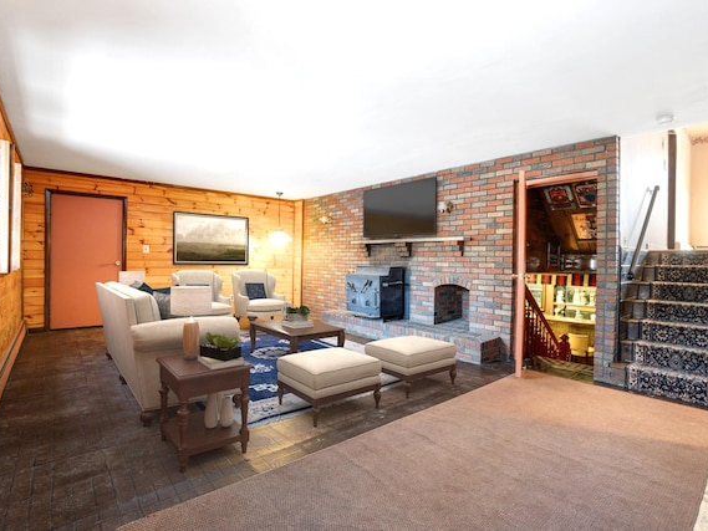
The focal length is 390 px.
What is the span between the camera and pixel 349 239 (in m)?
6.89

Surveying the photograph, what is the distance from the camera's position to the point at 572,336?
6697 millimetres

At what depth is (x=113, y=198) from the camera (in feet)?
20.3

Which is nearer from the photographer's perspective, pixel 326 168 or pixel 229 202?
pixel 326 168

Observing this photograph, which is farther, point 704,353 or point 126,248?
point 126,248

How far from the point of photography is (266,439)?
2478 millimetres

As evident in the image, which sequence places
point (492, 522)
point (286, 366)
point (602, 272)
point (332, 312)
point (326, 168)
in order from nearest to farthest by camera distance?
point (492, 522) < point (286, 366) < point (602, 272) < point (326, 168) < point (332, 312)

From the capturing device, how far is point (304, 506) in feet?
5.90

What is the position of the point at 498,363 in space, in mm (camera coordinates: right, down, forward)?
(1622, 1103, 4389)

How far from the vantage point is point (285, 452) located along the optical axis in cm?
232

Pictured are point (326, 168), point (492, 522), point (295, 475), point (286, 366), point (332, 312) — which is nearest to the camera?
point (492, 522)

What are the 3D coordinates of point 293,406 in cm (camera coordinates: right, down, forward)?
(-47, 109, 303)

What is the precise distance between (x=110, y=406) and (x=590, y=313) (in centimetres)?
681

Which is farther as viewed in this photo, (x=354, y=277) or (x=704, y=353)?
(x=354, y=277)

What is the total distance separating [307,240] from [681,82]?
6179 millimetres

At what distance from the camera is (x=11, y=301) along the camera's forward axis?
433cm

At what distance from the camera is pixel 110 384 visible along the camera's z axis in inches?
135

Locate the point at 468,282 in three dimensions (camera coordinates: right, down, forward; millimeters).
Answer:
(1461, 222, 4987)

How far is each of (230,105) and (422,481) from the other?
3.05 metres

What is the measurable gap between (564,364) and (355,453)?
3.23 m

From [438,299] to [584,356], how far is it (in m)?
3.07

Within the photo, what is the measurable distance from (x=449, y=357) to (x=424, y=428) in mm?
1076

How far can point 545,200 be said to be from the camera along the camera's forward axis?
6086 millimetres
